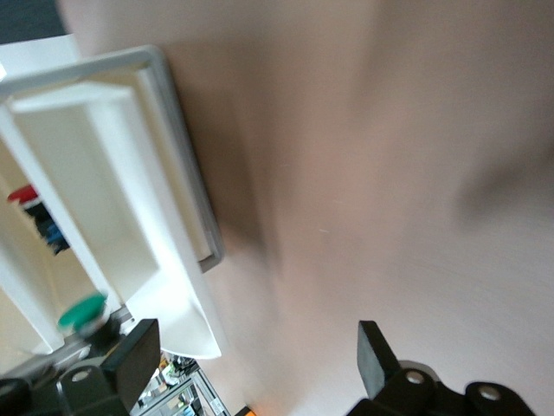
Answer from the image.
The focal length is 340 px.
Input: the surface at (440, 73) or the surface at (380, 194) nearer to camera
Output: The surface at (440, 73).
